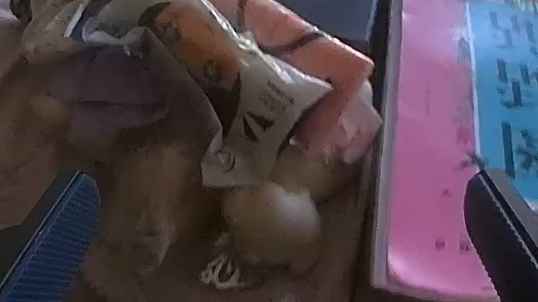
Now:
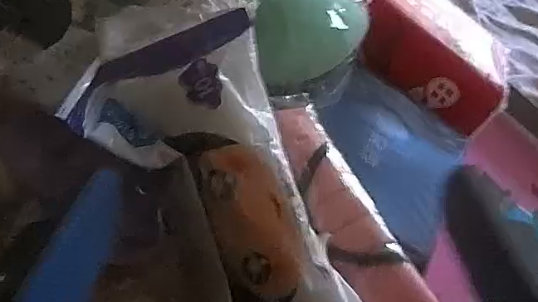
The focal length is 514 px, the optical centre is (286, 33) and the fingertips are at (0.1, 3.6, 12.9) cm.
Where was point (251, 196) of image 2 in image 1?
[191, 29]
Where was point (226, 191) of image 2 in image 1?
[176, 33]
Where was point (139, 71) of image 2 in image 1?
out of view
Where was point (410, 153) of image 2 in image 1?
out of view
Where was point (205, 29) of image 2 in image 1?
out of view
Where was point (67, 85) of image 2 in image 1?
[67, 26]
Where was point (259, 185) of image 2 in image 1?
[193, 20]
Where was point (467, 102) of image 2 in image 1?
out of view
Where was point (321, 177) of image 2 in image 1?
[249, 8]
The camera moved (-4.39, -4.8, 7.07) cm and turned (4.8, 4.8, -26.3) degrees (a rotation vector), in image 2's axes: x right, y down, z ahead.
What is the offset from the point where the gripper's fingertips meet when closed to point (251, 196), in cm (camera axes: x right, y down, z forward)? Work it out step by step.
Same point in image 1: (191, 29)
Lens distortion: small
Without the rotation = (191, 29) rotated by (-4.8, -4.8, 26.3) degrees = (149, 19)
Shift in y = 19 − 196 = -177 px
Pixels from centre = 19 − 33 = -14 px
Depth = (focal length × move down − pixels from centre × move ahead) / shift = (514 × (-4.8) − (-14) × 7.07) / (-177) = (-2467.2 − (-98.98)) / (-177) = -2368.22 / (-177) = 13.4 cm
Right of the camera ≈ -1.0 cm
Down from the camera ≈ 4.4 cm
From the fingertips = (right, down, depth) − fingertips = (-1.0, 4.4, 13.4) − (0.1, 3.6, 12.9) = (-1.1, 0.8, 0.5) cm
Is that point where the fingertips would close? yes
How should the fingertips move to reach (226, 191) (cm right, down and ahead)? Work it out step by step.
Same point in image 1: (176, 33)
Lens distortion: small
Without the rotation = (176, 33) rotated by (-4.8, -4.8, 26.3) degrees = (134, 15)
Shift in y = 15 − 191 = -176 px
Pixels from centre = 15 − 33 = -18 px
Depth = (focal length × move down − pixels from centre × move ahead) / shift = (514 × (-4.8) − (-18) × 7.07) / (-176) = (-2467.2 − (-127.26)) / (-176) = -2339.94 / (-176) = 13.3 cm
Right of the camera = (x − centre x) × depth / focal length = (226 − 286) × 13.3 / 514 = -1.6 cm
Down from the camera = (y − centre y) × depth / focal length = (191 − 33) × 13.3 / 514 = 4.1 cm
From the fingertips = (right, down, depth) − fingertips = (-1.6, 4.1, 13.3) − (0.1, 3.6, 12.9) = (-1.7, 0.5, 0.4) cm
Is that point where the fingertips would close? yes
